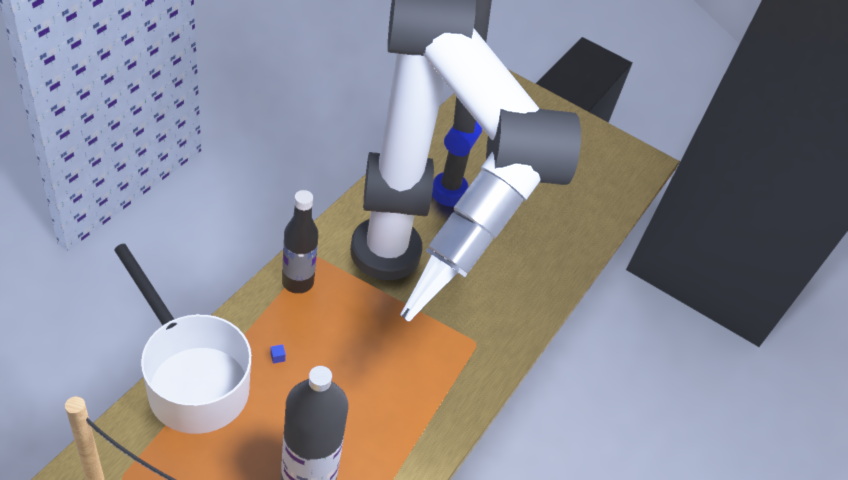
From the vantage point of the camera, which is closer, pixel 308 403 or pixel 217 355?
pixel 308 403

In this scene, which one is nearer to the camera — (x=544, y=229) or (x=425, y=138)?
(x=425, y=138)

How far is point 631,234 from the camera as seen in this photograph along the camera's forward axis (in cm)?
315.3

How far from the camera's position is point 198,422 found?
1.460 metres

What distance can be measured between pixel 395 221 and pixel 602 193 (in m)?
0.549

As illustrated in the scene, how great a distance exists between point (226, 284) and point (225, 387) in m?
1.257

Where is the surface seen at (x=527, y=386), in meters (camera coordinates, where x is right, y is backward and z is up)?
(0.302, -2.695, -0.428)

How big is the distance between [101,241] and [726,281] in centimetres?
191.0

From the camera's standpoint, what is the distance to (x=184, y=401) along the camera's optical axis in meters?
1.518

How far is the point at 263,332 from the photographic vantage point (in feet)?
5.354

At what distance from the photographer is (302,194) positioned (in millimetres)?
1545

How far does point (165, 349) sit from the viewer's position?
154.1cm

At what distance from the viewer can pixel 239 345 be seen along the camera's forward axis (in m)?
1.539

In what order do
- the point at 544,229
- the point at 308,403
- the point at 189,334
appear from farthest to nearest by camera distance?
the point at 544,229, the point at 189,334, the point at 308,403

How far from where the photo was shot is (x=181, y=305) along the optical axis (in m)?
2.699

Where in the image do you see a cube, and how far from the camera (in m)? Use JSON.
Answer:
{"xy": [278, 354], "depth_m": 1.582}

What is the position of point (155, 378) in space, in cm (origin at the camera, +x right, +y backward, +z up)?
(-44.7, -153.8, -23.1)

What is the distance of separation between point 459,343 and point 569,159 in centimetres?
51.6
